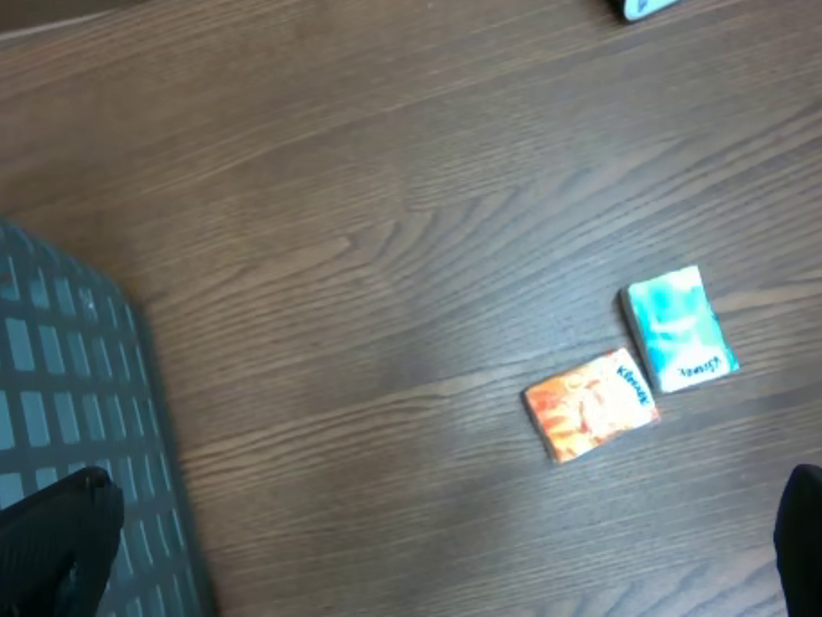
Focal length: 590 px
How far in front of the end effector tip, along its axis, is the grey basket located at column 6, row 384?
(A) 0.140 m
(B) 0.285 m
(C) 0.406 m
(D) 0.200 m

(A)

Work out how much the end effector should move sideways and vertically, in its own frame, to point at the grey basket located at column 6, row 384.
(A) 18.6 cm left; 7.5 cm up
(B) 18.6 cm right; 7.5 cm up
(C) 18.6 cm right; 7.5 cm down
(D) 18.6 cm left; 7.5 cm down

(D)

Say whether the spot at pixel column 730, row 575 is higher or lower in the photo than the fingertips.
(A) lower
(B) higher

(A)

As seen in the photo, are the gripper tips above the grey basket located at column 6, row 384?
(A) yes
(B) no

(B)

